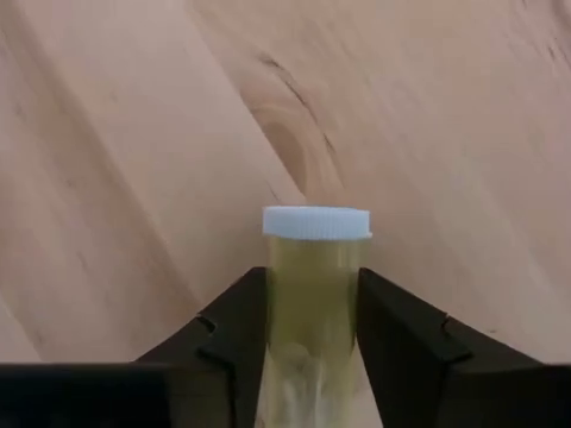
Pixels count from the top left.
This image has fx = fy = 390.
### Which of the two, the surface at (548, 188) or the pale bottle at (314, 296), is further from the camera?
surface at (548, 188)

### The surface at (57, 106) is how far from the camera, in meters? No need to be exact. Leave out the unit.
0.11

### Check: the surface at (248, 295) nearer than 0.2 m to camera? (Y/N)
Y

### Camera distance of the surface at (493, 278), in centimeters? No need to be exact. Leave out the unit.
11

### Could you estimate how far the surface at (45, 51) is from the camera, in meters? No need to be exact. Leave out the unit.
0.11

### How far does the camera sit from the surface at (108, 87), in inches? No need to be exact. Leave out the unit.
4

